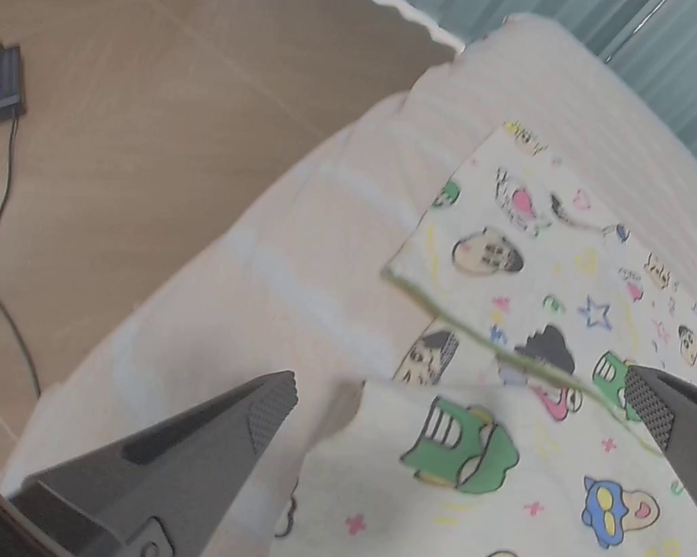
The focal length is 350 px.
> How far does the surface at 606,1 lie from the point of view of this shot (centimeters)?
81.7 cm.
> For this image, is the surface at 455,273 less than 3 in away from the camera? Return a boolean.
False
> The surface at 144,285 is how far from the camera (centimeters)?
It's 54.4 cm away.
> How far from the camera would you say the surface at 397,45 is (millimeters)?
Somewhere near 1171 mm.
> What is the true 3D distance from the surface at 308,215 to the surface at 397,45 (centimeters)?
My estimate is 131.7 cm.
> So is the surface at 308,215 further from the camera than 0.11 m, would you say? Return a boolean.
True
